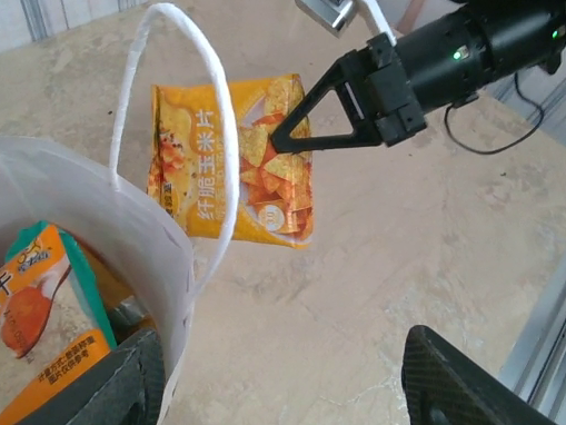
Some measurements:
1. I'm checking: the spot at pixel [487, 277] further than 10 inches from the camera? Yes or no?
yes
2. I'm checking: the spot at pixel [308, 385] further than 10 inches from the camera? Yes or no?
yes
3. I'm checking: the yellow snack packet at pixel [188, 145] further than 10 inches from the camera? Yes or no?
yes
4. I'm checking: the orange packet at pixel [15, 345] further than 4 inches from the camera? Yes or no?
yes
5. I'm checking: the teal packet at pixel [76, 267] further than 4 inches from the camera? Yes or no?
yes
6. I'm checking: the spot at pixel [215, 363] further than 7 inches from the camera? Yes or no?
yes
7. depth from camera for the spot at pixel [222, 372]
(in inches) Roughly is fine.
~16 inches
